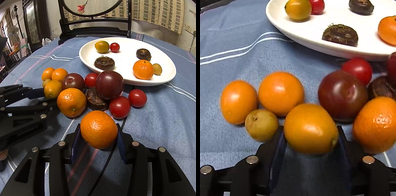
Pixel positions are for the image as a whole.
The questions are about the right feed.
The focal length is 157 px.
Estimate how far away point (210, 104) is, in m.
0.142
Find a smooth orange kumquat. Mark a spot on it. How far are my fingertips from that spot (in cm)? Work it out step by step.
Where the fingertips would meet: at (308, 132), depth ≈ 13.1 cm
Smooth orange kumquat: at (309, 128), depth ≈ 9.3 cm
Ahead = object depth − fingertip depth = 9.3 − 13.1 = -3.8 cm
Right of the fingertips ≈ 0.1 cm
Down from the fingertips ≈ -1.3 cm
Distance = √(ahead² + right² + down²) = √((-3.8)² + 0.1² + (-1.3)²) = 4.0 cm
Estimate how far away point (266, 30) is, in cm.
20.5
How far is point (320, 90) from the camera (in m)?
0.117
